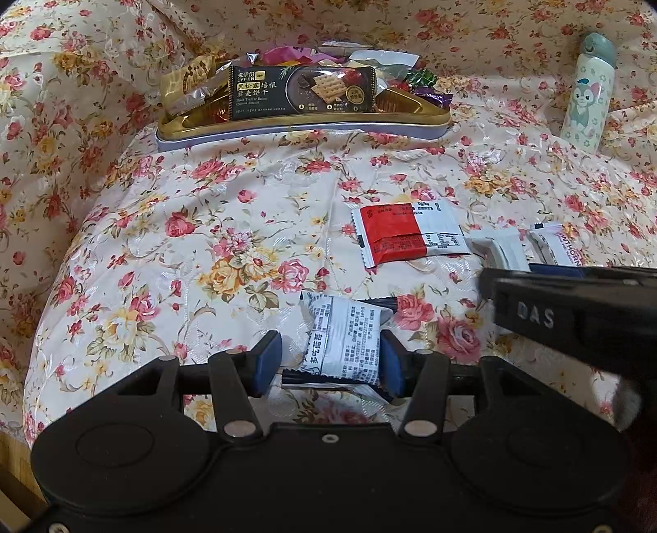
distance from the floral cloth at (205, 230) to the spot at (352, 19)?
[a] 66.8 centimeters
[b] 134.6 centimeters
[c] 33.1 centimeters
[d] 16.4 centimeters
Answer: [c] 33.1 centimeters
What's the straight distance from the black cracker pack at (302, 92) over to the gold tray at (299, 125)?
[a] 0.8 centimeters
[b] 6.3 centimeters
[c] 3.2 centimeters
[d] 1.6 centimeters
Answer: [c] 3.2 centimeters
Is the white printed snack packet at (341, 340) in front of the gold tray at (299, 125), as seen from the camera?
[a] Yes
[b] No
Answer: [a] Yes
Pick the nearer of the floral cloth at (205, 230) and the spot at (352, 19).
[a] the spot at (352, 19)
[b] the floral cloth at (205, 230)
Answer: [b] the floral cloth at (205, 230)
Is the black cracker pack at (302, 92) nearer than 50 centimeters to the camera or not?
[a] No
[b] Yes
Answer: [b] Yes
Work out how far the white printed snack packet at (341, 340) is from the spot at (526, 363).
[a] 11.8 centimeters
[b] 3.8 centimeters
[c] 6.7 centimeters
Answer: [a] 11.8 centimeters
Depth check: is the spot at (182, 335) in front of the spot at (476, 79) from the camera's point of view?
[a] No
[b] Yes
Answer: [b] Yes
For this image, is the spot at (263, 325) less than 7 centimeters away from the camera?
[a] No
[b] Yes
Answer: [a] No
